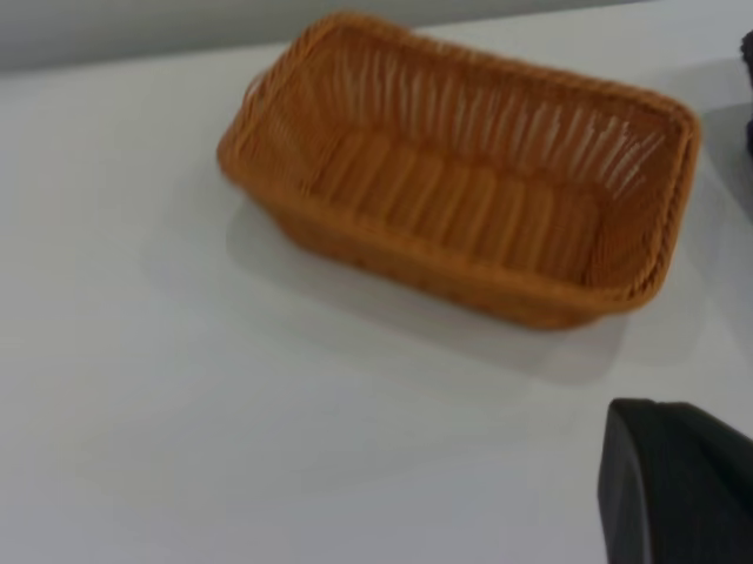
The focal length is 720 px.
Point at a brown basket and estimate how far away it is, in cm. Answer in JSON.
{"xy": [511, 188], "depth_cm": 57.3}
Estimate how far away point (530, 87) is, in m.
0.536
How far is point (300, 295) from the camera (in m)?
0.526
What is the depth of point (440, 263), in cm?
43.4
